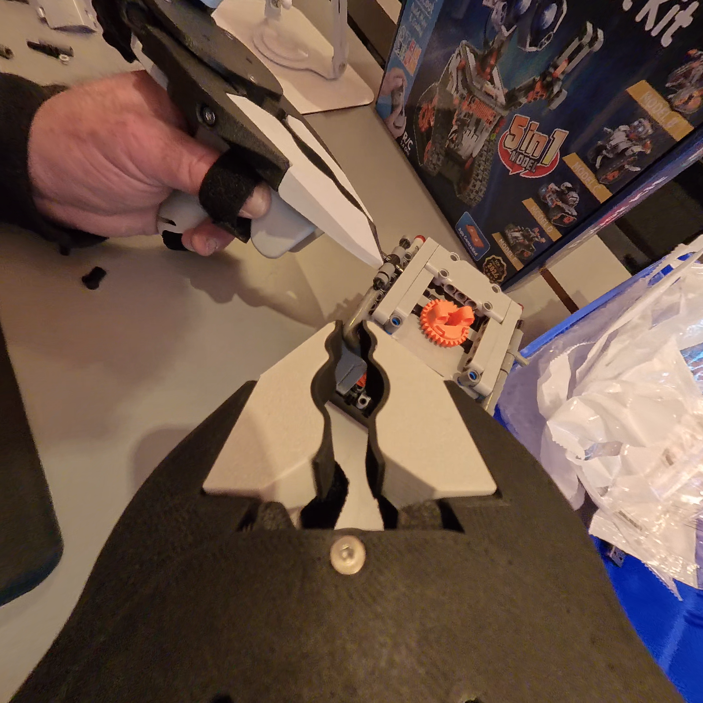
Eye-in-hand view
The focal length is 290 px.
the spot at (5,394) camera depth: 6.8 inches.
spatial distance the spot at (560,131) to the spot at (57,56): 18.3 inches.
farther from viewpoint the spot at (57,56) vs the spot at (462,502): The spot at (57,56).
